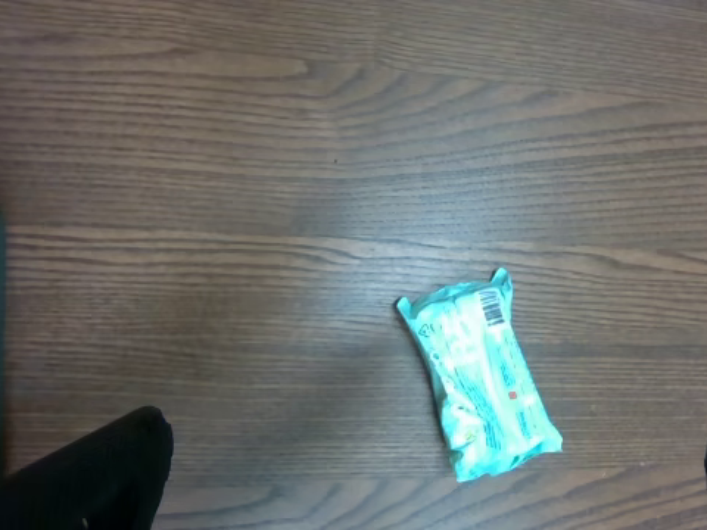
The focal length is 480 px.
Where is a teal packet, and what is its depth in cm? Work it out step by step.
Position in the image: (498, 426)
Edge pixels: (451, 286), (510, 469)
Span in pixels = sqrt((510 - 451)^2 + (469 - 286)^2) = 192 px
Actual span: about 12.4 cm
Distance = focal length * actual span / span in pixels = 480 * 12.4 / 192 = 31.0 cm
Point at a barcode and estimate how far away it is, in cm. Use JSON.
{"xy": [488, 295], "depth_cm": 32.0}
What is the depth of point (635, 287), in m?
0.365
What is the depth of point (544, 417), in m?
0.315
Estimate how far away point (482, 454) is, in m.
0.306
